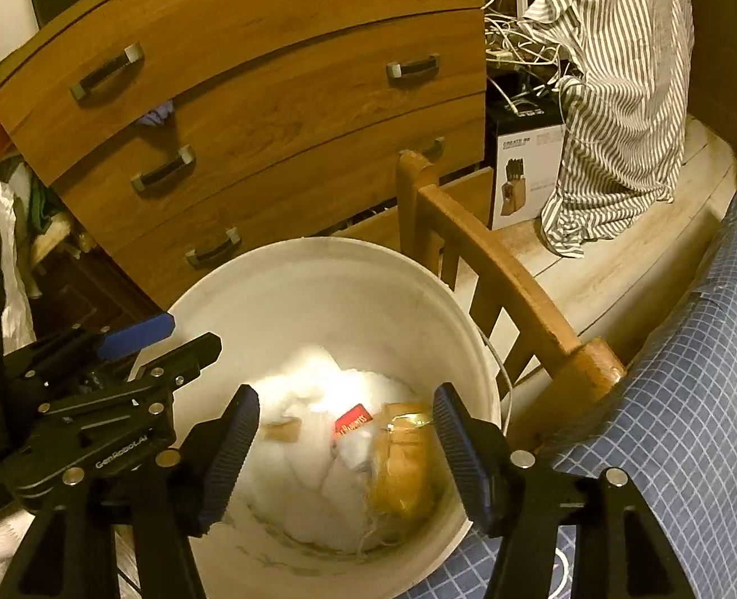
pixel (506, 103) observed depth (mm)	618
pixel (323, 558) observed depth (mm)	246
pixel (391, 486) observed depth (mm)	236
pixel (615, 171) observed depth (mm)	751
